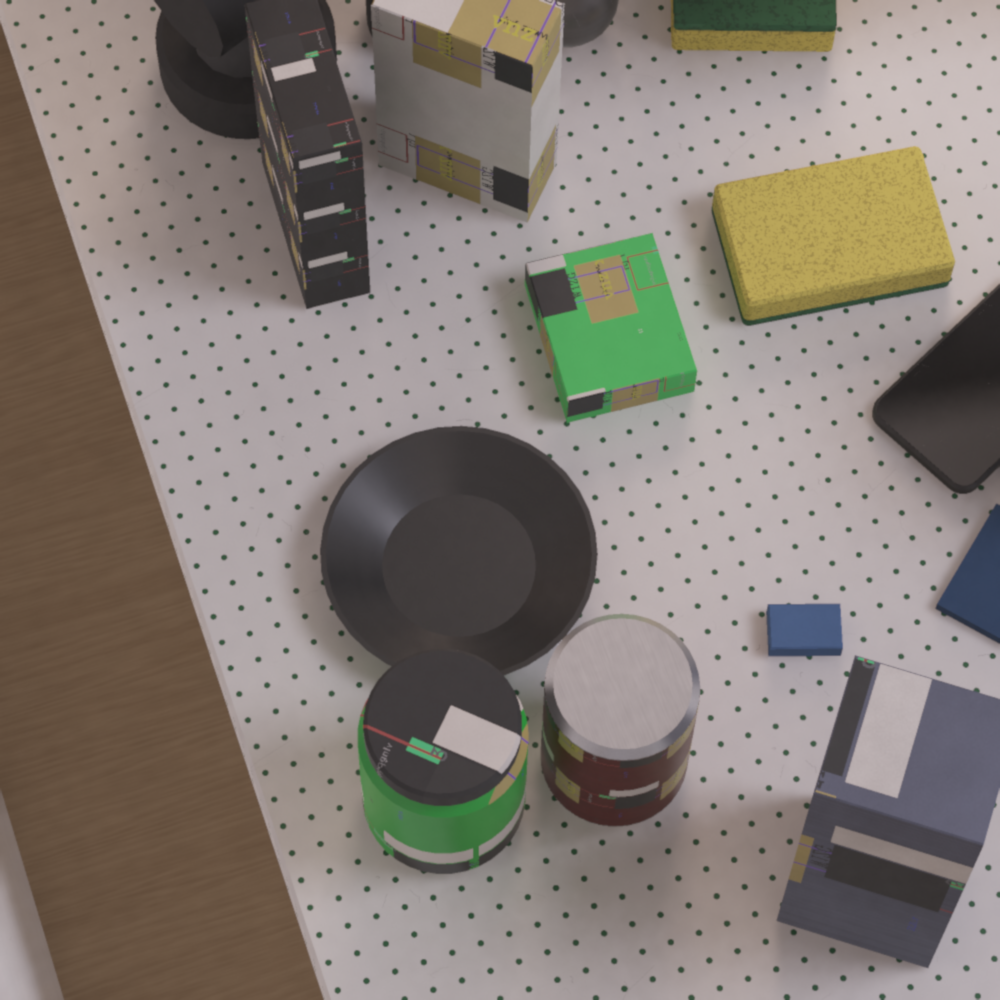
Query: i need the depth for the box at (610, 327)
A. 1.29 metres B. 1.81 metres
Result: B
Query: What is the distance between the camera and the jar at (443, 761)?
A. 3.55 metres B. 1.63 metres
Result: B
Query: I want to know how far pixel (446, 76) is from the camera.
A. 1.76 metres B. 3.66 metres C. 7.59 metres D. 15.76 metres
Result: A
